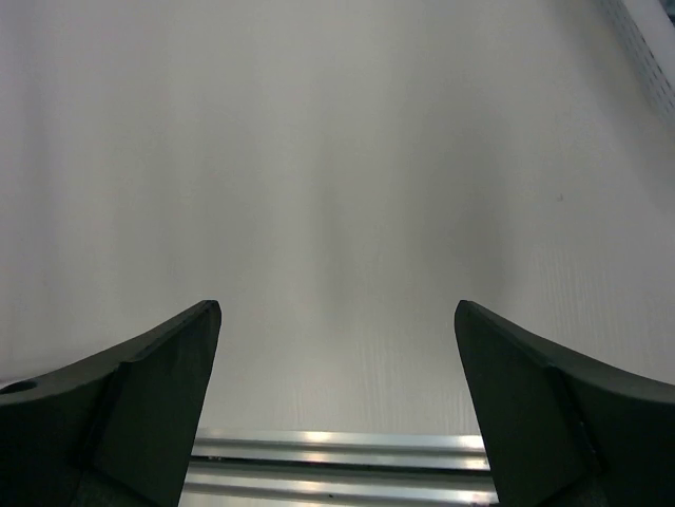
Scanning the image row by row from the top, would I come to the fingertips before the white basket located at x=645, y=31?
no
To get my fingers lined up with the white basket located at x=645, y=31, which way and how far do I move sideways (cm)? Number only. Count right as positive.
16.6
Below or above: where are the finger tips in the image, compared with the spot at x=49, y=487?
above
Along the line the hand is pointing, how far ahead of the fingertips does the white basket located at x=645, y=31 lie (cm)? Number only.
15.3
